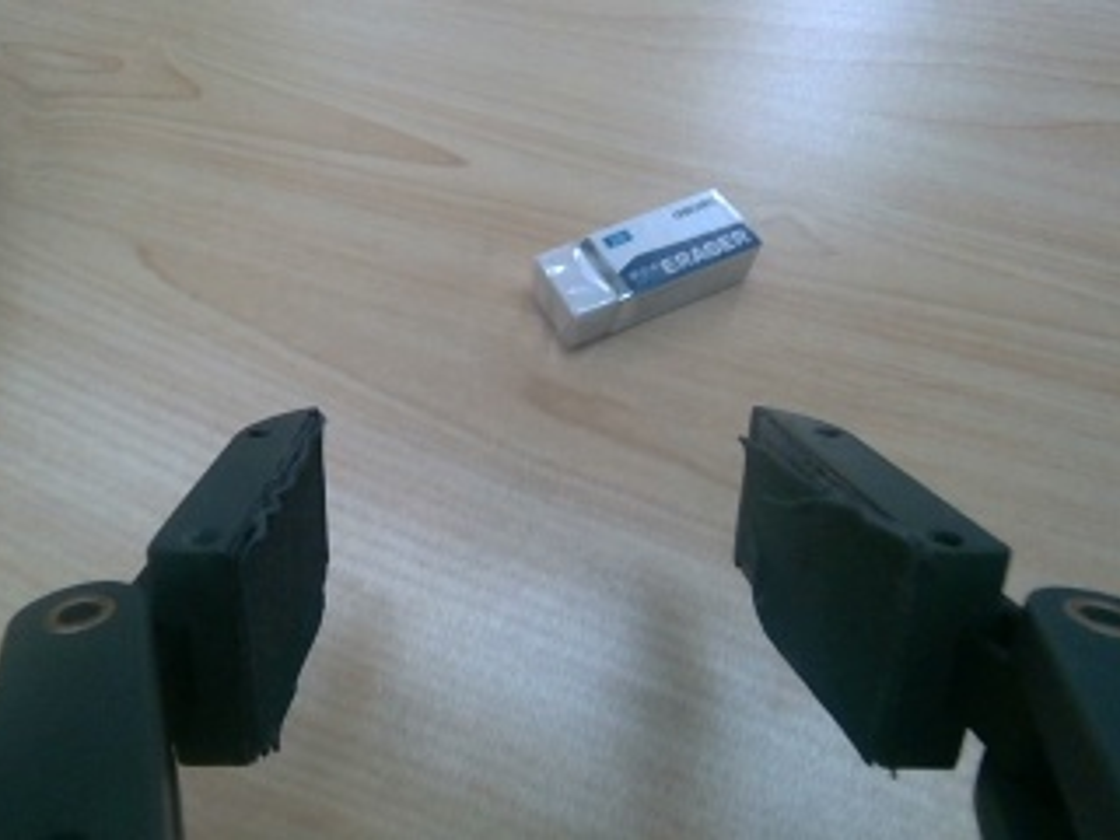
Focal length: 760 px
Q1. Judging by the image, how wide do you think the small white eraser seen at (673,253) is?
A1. 19 millimeters.

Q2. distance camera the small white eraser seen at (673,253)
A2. 148 millimeters.

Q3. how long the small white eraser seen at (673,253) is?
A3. 44 millimeters.

